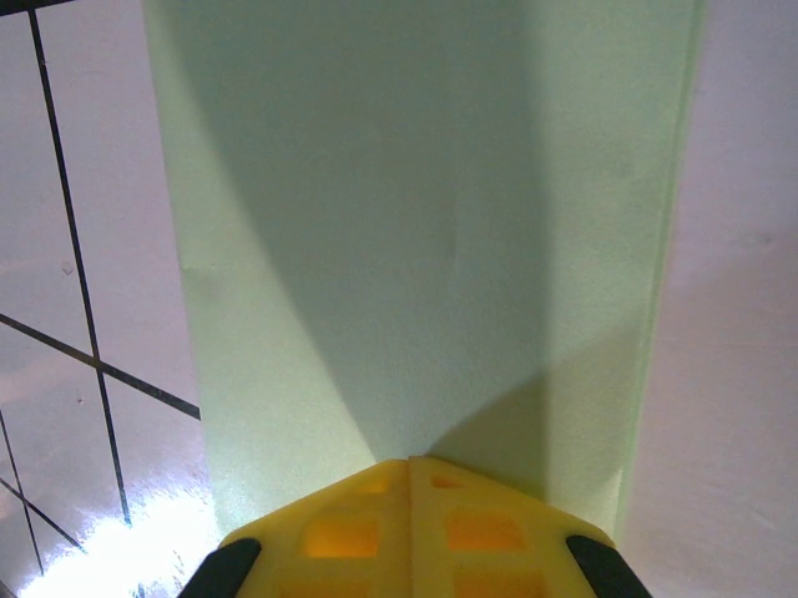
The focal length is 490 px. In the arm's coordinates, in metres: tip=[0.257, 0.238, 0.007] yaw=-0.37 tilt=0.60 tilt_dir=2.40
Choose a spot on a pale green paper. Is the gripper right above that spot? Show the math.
Pale green paper: at (422, 189)
Where the gripper would land: (414, 481)
Error right in the picture ≈ 0.003 m
Error up in the picture ≈ 0.055 m
Picture right, in the arm's axes = (cos(yaw), sin(yaw)) = (cos(-0.37), sin(-0.37)) = (0.932, -0.362)
Picture up, in the arm's axes = (-sin(yaw), cos(yaw)) = (0.362, 0.932)
Move = error right · picture right + error up · picture up = 0.003 · (0.932, -0.362) + 0.055 · (0.362, 0.932) = (0.023, 0.050) m
Target = tip + move = (0.257, 0.238) + (0.023, 0.050) = (0.280, 0.288) m
Distance to move = √(0.023² + 0.050²) = 0.055 m
Lined up (within 0.02 m)? 0.055 ≥ 0.02, so no
